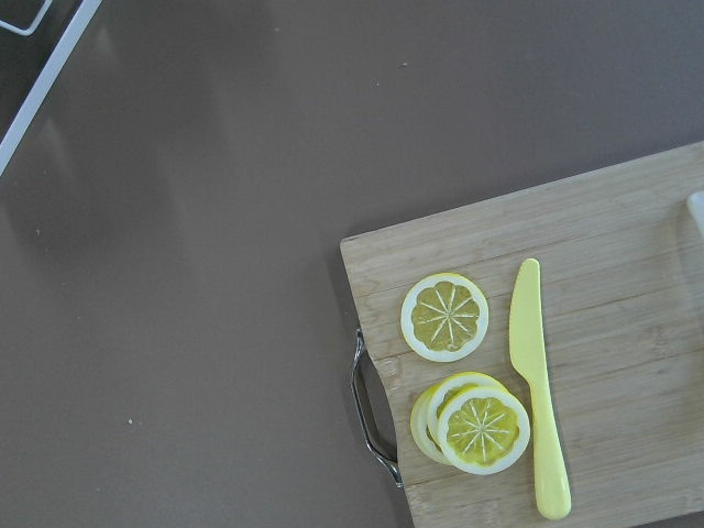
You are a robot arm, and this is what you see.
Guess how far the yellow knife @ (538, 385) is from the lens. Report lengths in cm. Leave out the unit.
33.6
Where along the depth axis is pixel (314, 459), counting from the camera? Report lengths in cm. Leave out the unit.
36.7
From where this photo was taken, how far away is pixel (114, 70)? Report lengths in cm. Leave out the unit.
36.3
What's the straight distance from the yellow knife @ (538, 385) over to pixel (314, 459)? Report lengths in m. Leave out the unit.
0.164
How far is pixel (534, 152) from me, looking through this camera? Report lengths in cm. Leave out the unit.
34.9
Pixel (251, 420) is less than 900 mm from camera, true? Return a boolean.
true
